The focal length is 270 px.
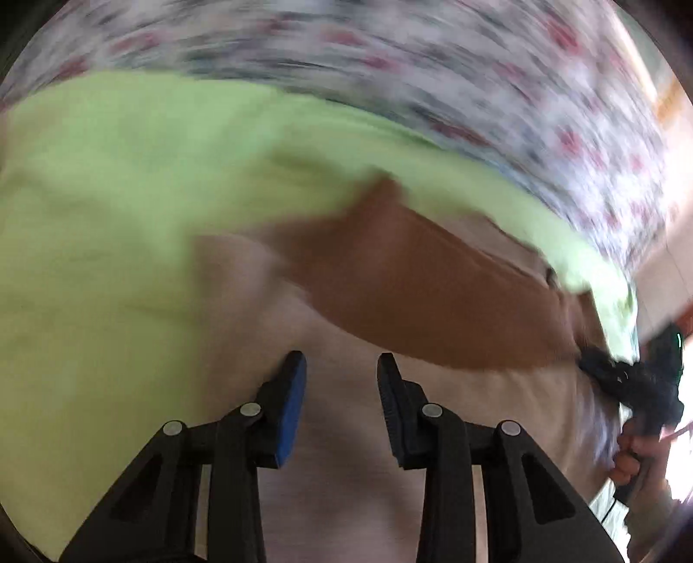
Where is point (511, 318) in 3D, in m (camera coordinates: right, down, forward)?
(0.120, 0.019, 0.161)

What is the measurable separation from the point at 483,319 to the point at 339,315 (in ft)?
0.311

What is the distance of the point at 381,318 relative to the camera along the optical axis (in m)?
0.139

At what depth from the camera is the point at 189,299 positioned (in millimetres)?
113

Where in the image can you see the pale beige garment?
(355,477)

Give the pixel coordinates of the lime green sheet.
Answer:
(108, 217)

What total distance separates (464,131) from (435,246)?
9.4cm

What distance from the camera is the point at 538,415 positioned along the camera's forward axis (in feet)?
0.437

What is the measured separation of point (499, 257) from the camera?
0.588 ft

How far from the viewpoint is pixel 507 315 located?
161 millimetres

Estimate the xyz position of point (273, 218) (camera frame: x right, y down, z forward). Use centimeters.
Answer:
(-3.6, -3.8, 13.3)

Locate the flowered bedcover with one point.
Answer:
[477,65]

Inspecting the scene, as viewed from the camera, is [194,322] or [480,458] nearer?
[480,458]

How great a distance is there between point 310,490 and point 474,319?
0.133 m

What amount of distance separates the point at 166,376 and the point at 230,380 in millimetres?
33

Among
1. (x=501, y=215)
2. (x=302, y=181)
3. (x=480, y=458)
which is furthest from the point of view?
(x=501, y=215)

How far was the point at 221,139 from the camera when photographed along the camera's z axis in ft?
0.394

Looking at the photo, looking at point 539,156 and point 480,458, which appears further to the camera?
point 539,156

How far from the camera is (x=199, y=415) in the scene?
9.6 centimetres

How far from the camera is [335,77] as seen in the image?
12.1cm
